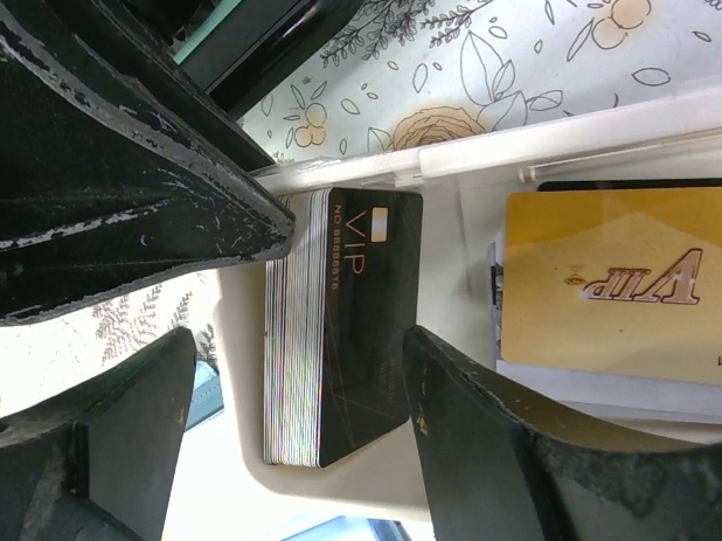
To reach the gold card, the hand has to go right.
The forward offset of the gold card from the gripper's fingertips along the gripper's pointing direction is 0.005 metres.
